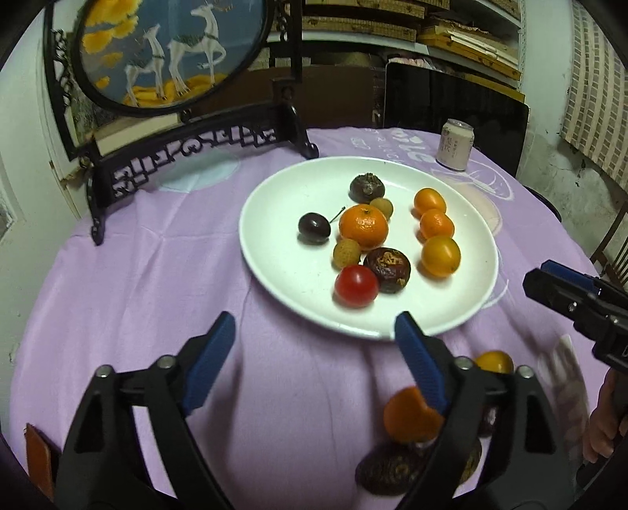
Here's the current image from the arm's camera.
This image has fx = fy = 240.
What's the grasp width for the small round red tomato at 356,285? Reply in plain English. Somewhere near 3.2cm.
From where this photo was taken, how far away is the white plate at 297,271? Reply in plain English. About 20.4cm.
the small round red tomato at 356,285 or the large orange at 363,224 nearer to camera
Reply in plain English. The small round red tomato is closer to the camera.
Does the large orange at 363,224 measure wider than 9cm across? No
